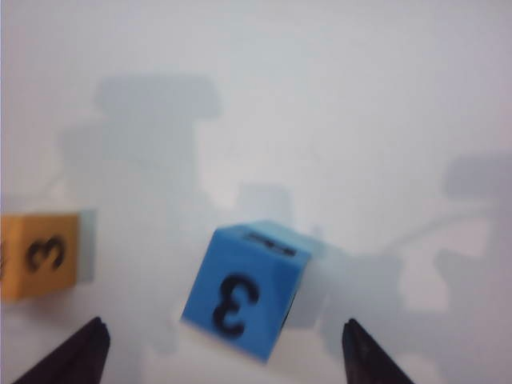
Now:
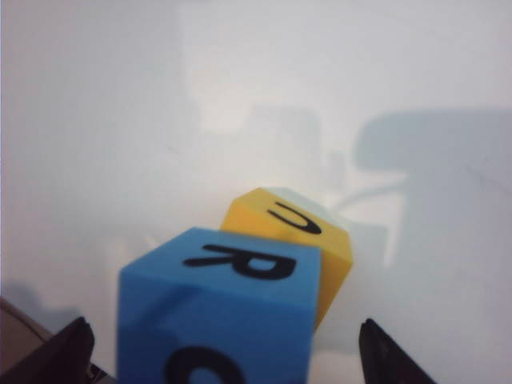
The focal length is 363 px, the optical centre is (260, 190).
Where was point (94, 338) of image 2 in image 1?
on the gripper
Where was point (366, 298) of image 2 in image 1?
[106, 252]
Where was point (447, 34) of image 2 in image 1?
[107, 84]
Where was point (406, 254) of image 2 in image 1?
[120, 216]
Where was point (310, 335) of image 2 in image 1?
moved
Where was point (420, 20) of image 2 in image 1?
[92, 81]
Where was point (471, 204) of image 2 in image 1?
[145, 173]
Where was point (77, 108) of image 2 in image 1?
out of view
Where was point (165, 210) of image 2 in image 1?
out of view
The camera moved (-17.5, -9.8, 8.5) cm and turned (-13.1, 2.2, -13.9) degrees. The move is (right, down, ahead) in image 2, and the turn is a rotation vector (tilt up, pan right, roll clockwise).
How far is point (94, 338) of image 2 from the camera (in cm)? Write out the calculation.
Match in image 1: it moves with the camera, so can't triangulate
Depth by eye ≈ 9.3 cm
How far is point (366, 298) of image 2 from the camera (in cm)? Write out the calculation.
Match in image 1: (106, 252)
Lens distortion: small
Without the rotation = (106, 252) rotated by (13.1, -2.2, 13.9) degrees = (89, 128)
Parallax in x = 89 - 366 = -277 px
Pixels from centre = 89 - 260 = -171 px
Depth = (focal length × move right - pixels from centre × move ahead) / parallax = (363 × (-17.5) - (-171) × 8.5) / (-277) = (-6352.5 - (-1453.5)) / (-277) = -4899 / (-277) = 17.7 cm
